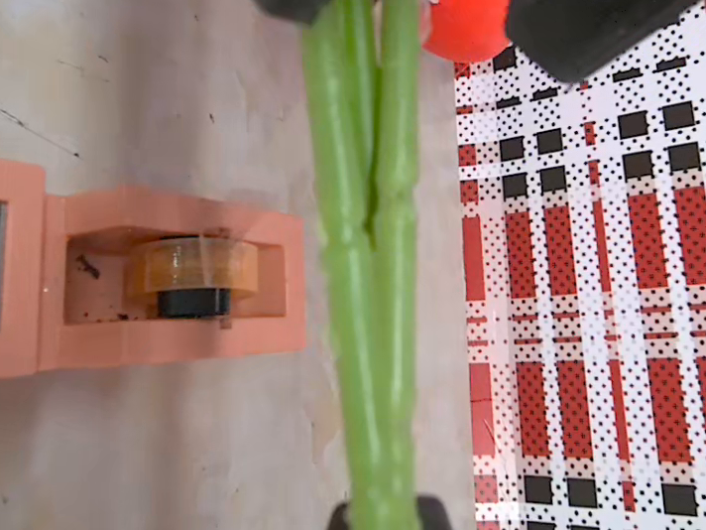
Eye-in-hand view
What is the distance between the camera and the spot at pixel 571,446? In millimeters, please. approx. 516 millimeters
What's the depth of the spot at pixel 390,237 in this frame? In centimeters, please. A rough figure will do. approx. 7 centimeters
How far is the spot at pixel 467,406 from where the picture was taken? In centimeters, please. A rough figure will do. approx. 50 centimeters
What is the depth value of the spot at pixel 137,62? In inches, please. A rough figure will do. approx. 10 inches
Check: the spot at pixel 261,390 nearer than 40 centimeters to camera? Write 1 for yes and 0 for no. 1
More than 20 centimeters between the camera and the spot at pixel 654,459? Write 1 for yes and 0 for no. 1
